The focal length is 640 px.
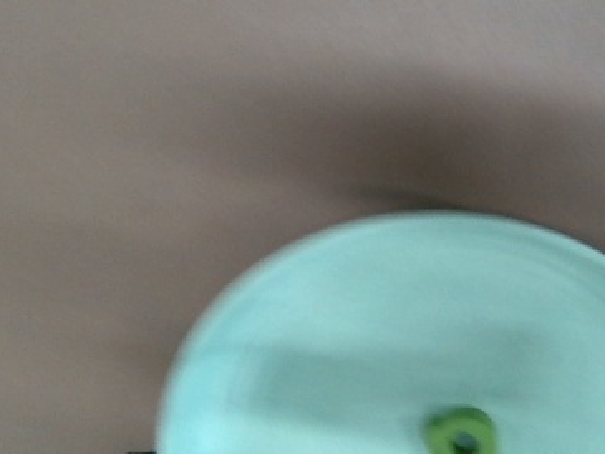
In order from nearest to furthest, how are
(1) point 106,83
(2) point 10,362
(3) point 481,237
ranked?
(3) point 481,237 < (1) point 106,83 < (2) point 10,362

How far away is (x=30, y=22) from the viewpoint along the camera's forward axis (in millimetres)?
231

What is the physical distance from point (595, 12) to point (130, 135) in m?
0.159

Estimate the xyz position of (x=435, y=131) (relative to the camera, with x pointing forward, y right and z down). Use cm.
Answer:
(20.7, 4.4, -3.1)

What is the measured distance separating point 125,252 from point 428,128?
120mm

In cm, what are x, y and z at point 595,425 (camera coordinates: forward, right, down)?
(21.4, 10.4, 7.1)

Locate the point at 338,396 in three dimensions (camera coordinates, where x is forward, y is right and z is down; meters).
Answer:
(0.234, 0.014, 0.062)

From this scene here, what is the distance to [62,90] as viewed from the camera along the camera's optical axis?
0.235 m

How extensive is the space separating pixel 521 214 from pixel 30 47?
0.176 meters

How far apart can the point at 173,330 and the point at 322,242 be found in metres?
0.082

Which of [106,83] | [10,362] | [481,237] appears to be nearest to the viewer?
[481,237]

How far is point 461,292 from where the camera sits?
21.2cm

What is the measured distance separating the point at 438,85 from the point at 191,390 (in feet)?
0.435

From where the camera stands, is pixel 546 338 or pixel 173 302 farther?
pixel 173 302

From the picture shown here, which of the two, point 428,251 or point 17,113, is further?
point 17,113

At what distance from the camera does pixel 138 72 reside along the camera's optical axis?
227mm

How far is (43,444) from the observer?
27.9cm

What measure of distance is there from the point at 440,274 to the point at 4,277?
16.6 centimetres

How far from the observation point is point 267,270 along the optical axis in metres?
0.206

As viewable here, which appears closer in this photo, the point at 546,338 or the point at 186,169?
the point at 546,338

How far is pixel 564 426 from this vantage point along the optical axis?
0.217 m

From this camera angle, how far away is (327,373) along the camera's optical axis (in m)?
0.232

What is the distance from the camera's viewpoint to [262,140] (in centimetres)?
22.2
